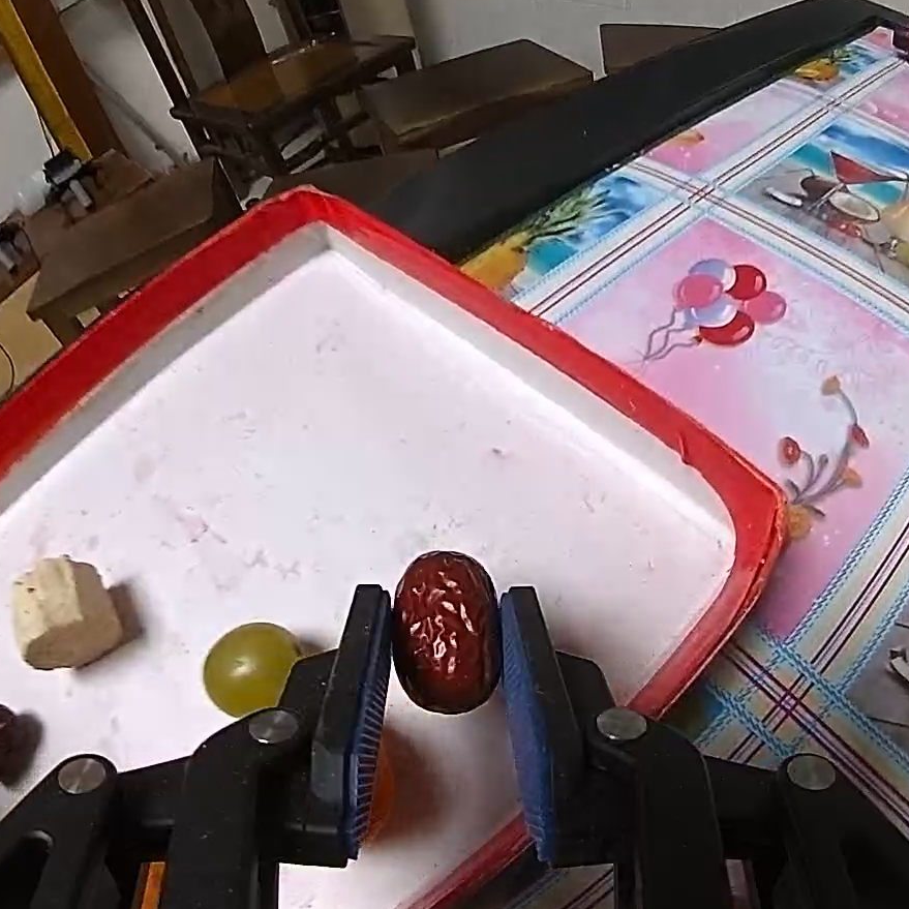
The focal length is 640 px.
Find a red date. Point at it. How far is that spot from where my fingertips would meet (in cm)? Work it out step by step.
Where the fingertips would meet: pixel (445, 616), depth ≈ 12.9 cm
Red date: pixel (445, 646), depth ≈ 11.4 cm
Ahead = object depth - fingertip depth = 11.4 - 12.9 = -1.5 cm
Right of the fingertips ≈ 0.0 cm
Down from the fingertips ≈ 0.2 cm
Total distance = √(ahead² + right² + down²) = √((-1.5)² + 0.0² + 0.2²) = 1.5 cm
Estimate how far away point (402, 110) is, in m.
0.983
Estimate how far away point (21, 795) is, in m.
0.138
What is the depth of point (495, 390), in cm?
19.3
